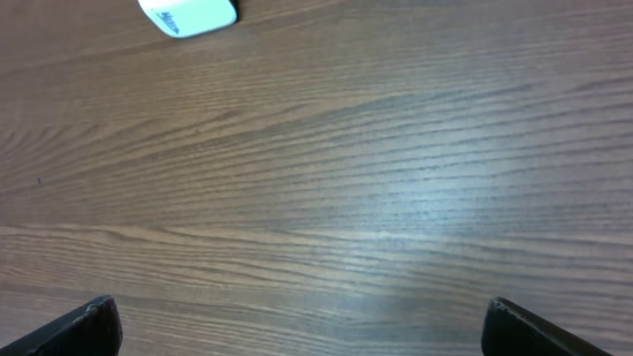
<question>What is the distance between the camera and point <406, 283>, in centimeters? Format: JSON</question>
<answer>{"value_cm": 30.9}</answer>
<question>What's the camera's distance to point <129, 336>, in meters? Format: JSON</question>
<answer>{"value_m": 0.375}</answer>
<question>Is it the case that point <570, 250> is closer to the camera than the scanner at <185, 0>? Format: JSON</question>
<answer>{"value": true}</answer>
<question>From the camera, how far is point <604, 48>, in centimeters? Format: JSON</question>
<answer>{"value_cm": 29.6}</answer>
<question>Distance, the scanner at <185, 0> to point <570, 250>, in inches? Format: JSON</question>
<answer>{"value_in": 15.5}</answer>
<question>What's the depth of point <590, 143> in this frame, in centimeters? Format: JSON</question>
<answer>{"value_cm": 28.8}</answer>
